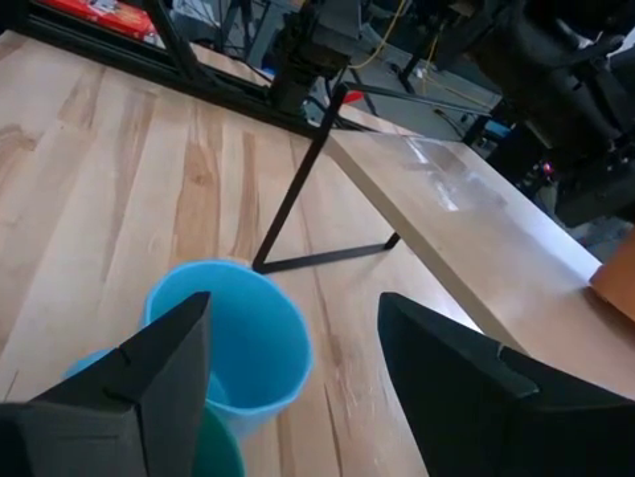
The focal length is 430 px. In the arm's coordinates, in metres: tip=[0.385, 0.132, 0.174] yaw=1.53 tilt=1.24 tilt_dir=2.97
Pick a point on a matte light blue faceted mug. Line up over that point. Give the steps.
Matte light blue faceted mug: pixel (261, 349)
Where the gripper would land: (204, 457)
Error right in the image ≈ 0.033 m
Error up in the image ≈ 0.075 m
Image right, in the arm's axes = (cos(yaw), sin(yaw)) = (cos(1.53), sin(1.53)) = (0.041, 0.999)
Image up, in the arm's axes = (-sin(yaw), cos(yaw)) = (-0.999, 0.041)
Move = error right × image right + error up × image up = 0.033 × (0.041, 0.999) + 0.075 × (-0.999, 0.041) = (-0.074, 0.036) m
New position = tip + move = (0.385, 0.132) + (-0.074, 0.036) = (0.311, 0.168) m
Distance to move = √((-0.074)² + 0.036²) = 0.082 m
Already lined up (within 0.02 m)? 0.082 ≥ 0.02, so no
